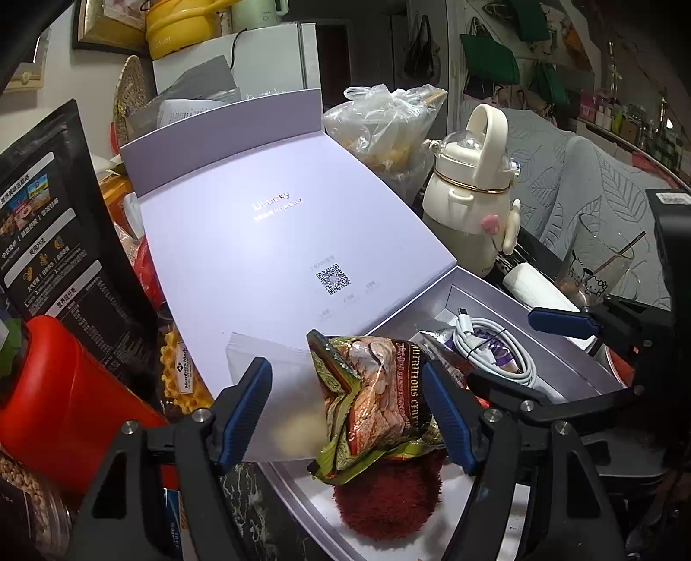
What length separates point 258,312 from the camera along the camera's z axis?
16.7 cm

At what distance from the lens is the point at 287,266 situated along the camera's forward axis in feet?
0.610

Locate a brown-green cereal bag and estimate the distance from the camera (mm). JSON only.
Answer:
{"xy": [380, 401], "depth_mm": 109}

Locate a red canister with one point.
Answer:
(56, 389)

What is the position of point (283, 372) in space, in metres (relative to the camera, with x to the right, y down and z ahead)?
(-0.029, 0.039, 0.123)

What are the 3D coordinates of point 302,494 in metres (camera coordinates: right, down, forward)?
(-0.029, 0.138, 0.141)

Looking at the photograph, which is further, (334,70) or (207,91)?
(334,70)

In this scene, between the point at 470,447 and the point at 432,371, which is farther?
the point at 432,371

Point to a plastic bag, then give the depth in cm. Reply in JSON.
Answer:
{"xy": [380, 125], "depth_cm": 25.9}

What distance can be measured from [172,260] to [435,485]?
0.235 meters

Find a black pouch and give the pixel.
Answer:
(56, 242)

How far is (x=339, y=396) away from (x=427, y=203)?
21.5cm

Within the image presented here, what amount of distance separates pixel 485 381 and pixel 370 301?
0.336ft

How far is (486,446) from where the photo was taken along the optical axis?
6.0 centimetres

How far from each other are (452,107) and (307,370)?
6.335 ft

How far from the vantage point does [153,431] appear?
62 millimetres

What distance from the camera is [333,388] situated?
0.398 ft

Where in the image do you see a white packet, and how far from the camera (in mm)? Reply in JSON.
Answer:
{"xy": [277, 389], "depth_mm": 117}

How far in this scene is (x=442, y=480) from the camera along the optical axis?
0.474ft

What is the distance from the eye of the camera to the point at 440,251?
226 millimetres

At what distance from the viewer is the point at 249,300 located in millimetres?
169

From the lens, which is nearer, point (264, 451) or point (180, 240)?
point (264, 451)
